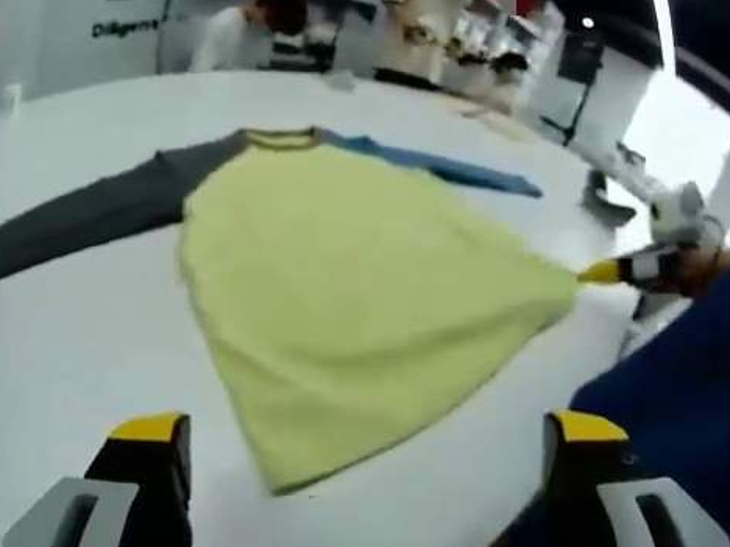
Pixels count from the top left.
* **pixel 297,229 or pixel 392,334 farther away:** pixel 297,229
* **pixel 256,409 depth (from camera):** 166 millimetres
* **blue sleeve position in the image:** 440,167
